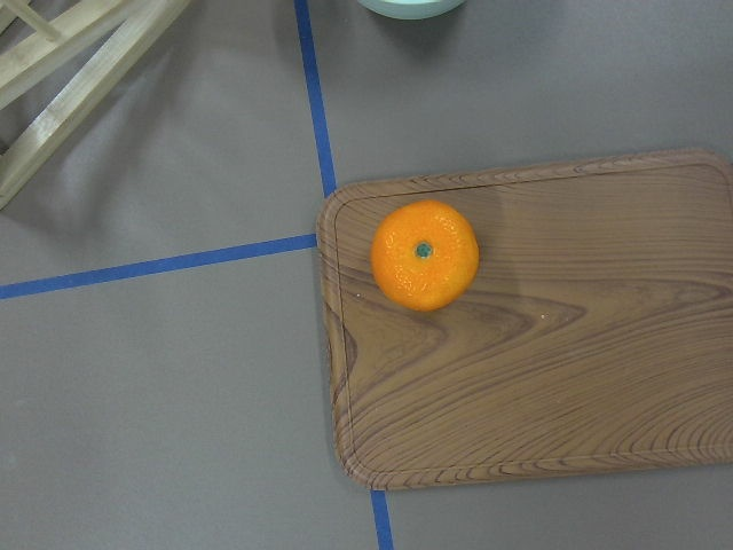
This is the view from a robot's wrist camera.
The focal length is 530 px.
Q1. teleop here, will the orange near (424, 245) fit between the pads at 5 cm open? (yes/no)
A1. no

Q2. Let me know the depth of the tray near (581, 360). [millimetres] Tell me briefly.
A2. Along the camera's viewing axis, the tray near (581, 360) is 372 mm out.

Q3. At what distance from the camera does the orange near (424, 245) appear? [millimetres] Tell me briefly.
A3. From the lens, the orange near (424, 245) is about 332 mm away.

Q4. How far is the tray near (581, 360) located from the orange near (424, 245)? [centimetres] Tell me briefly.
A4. The tray near (581, 360) and the orange near (424, 245) sit about 14.4 cm from each other.

